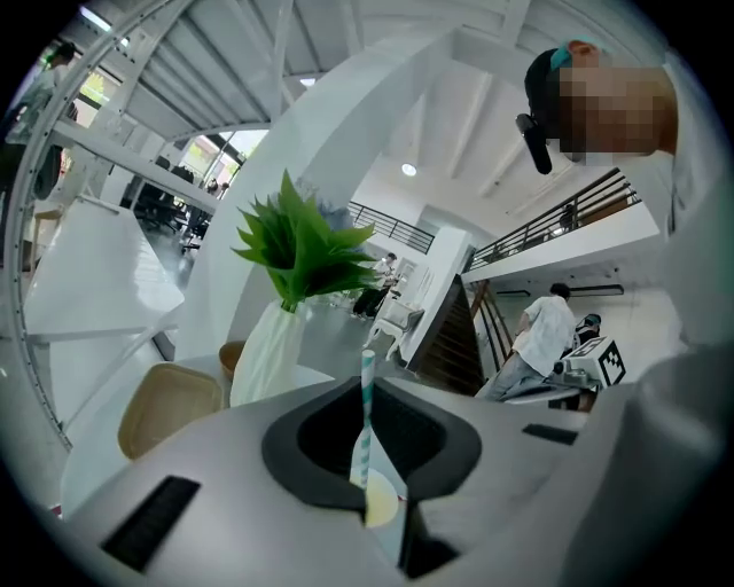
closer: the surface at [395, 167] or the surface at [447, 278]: the surface at [447, 278]
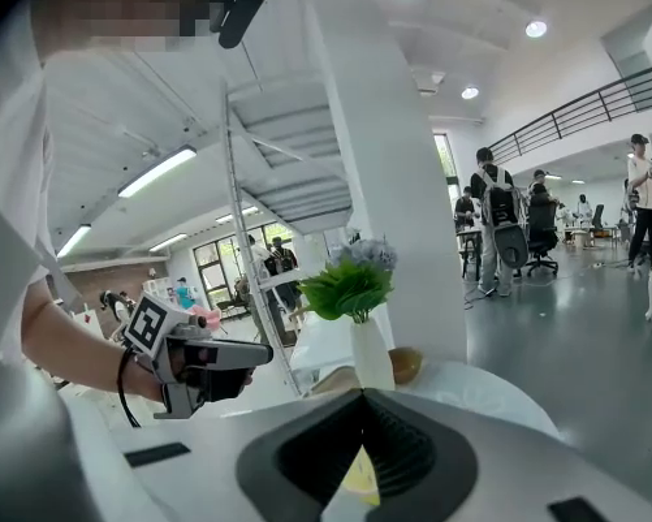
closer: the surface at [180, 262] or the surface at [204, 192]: the surface at [204, 192]
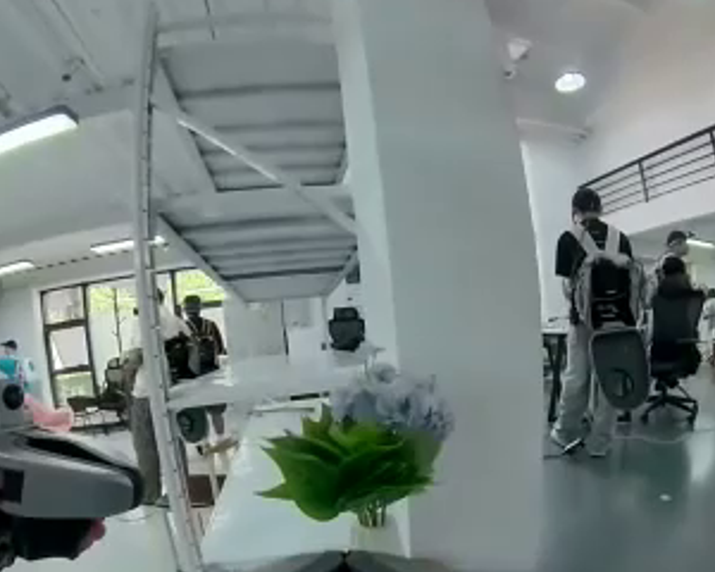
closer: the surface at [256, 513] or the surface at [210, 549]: the surface at [210, 549]
